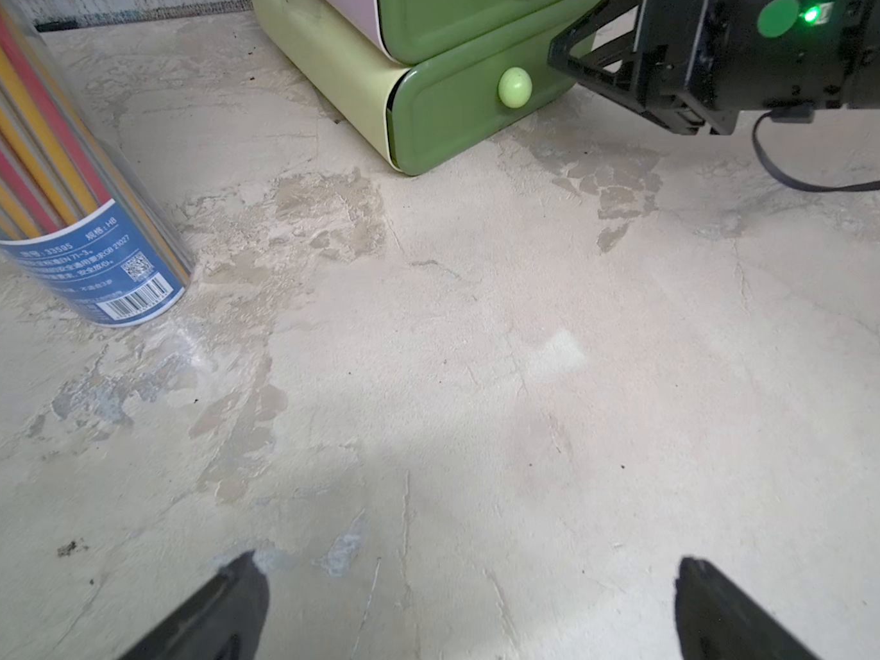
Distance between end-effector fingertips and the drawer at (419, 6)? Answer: 24.2 cm
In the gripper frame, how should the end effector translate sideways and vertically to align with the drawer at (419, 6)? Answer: left by 2.8 cm and up by 12.9 cm
